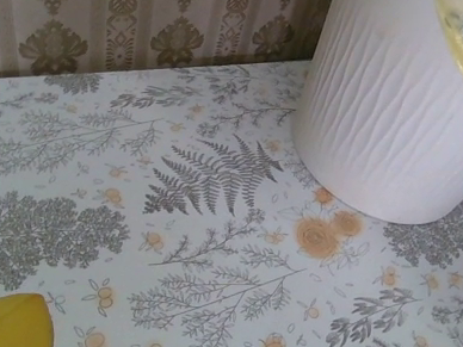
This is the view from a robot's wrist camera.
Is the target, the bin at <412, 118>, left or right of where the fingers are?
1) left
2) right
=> 2
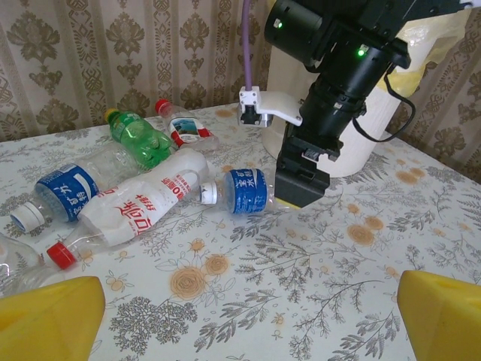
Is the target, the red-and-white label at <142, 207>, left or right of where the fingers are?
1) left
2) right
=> 1
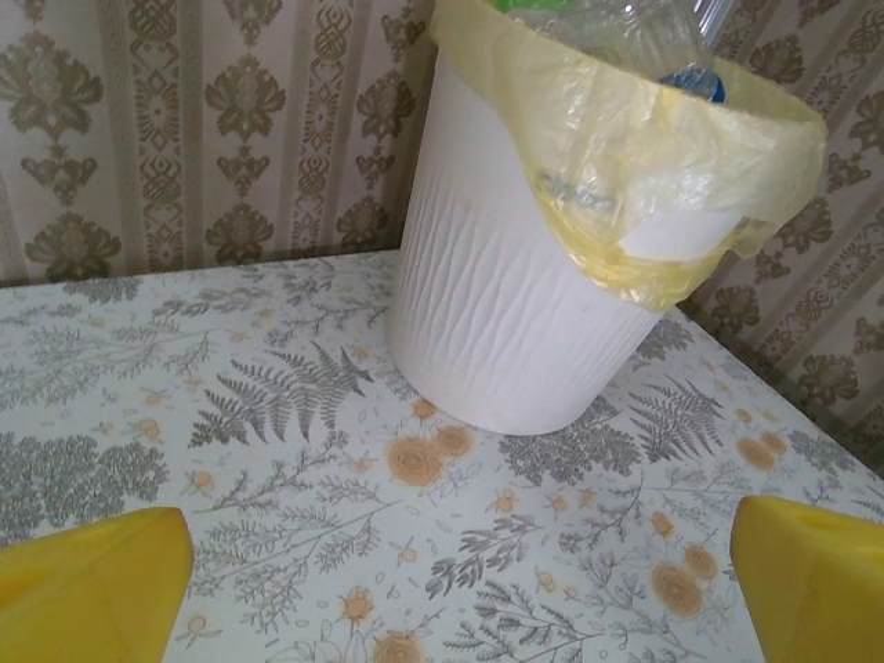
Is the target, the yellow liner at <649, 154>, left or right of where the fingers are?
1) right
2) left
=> 1
